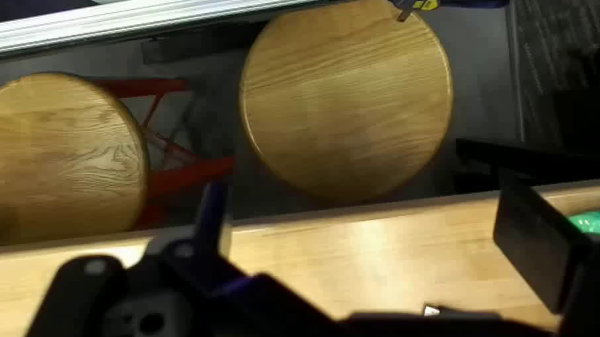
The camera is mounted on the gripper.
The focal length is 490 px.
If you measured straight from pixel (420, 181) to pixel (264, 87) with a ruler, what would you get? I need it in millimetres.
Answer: 791 millimetres
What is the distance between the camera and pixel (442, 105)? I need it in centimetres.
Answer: 76.2 centimetres
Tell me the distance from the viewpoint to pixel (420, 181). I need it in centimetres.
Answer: 142.8 centimetres
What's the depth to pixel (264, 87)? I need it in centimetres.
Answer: 76.8 centimetres
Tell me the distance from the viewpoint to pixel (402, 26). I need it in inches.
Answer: 29.5 inches
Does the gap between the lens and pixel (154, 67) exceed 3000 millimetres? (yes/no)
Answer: no
